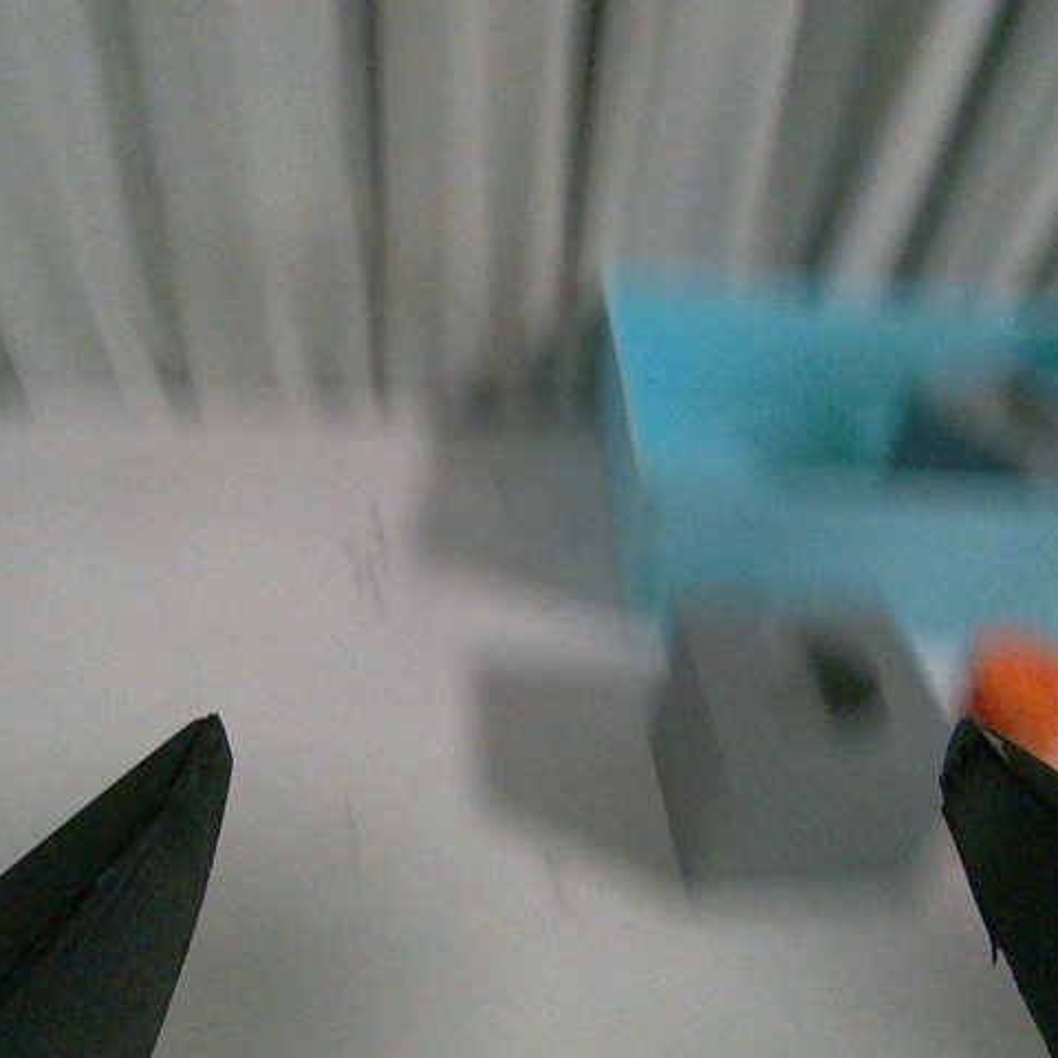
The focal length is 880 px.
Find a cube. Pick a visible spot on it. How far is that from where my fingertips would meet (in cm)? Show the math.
Where the fingertips would meet: at (565, 727), depth ~ 10.2 cm
Cube: at (787, 735), depth ~ 30.5 cm
Ahead = object depth - fingertip depth = 30.5 - 10.2 = 20.3 cm
Right of the fingertips ~ 9.5 cm
Down from the fingertips ~ 4.6 cm
Straight-line distance = sqrt(ahead**2 + right**2 + down**2) = sqrt(20.3**2 + 9.5**2 + 4.6**2) = 22.9 cm
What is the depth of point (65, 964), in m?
0.068
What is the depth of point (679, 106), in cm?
50.0
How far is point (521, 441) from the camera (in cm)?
58.7
